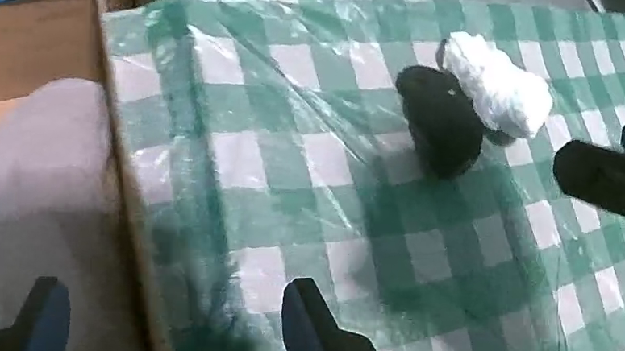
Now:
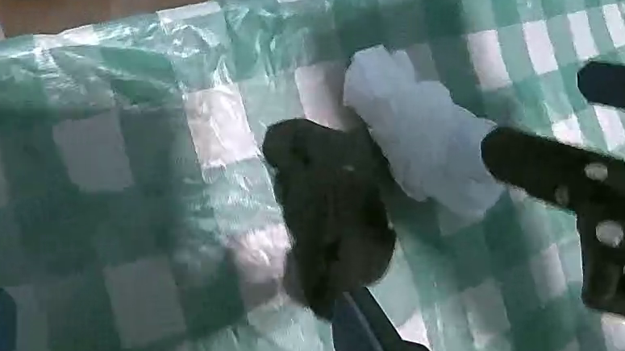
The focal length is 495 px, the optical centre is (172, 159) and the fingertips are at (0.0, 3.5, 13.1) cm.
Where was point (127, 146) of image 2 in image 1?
[315, 66]
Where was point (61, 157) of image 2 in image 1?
[276, 65]
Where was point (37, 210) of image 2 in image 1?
[260, 93]
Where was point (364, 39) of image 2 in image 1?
[455, 29]
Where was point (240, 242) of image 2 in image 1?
[384, 136]
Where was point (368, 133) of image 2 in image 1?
[458, 82]
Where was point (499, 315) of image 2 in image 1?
[552, 230]
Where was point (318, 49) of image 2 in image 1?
[427, 33]
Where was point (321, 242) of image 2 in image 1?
[438, 132]
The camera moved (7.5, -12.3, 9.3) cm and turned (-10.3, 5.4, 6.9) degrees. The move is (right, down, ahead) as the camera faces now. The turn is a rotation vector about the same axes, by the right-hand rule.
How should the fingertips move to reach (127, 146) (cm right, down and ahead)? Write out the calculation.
Same point in image 1: (315, 66)
Lens distortion: small
With the camera's turn undone = (315, 66) rotated by (10.3, -5.4, -6.9) degrees = (254, -42)
Parallax in y = -42 - 146 = -188 px
Pixels from centre = -42 - 159 = -201 px
Depth = (focal length * move down - pixels from centre * move ahead) / parallax = (495 * (-12.3) - (-201) * 9.3) / (-188) = (-6088.5 - (-1869.3)) / (-188) = -4219.2 / (-188) = 22.4 cm
Right of the camera = (x - centre x) * depth / focal length = (127 - 172) * 22.4 / 495 = -2.0 cm
Down from the camera = (y - centre y) * depth / focal length = (146 - 159) * 22.4 / 495 = -0.6 cm
From the fingertips = (right, down, depth) - fingertips = (-2.0, -0.6, 22.4) - (0.0, 3.5, 13.1) = (-2.0, -4.1, 9.3) cm
Between the fingers? no
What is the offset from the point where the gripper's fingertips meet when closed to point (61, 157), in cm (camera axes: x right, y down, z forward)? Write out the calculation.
Same point in image 1: (276, 65)
Lens distortion: small
With the camera's turn undone = (276, 65) rotated by (10.3, -5.4, -6.9) degrees = (214, -39)
Parallax in y = -39 - 157 = -196 px
Pixels from centre = -39 - 159 = -198 px
Depth = (focal length * move down - pixels from centre * move ahead) / parallax = (495 * (-12.3) - (-198) * 9.3) / (-196) = (-6088.5 - (-1841.4)) / (-196) = -4247.1 / (-196) = 21.7 cm
Right of the camera = (x - centre x) * depth / focal length = (61 - 172) * 21.7 / 495 = -4.9 cm
Down from the camera = (y - centre y) * depth / focal length = (157 - 159) * 21.7 / 495 = -0.1 cm
From the fingertips = (right, down, depth) - fingertips = (-4.9, -0.1, 21.7) - (0.0, 3.5, 13.1) = (-4.9, -3.6, 8.6) cm
Between the fingers? no
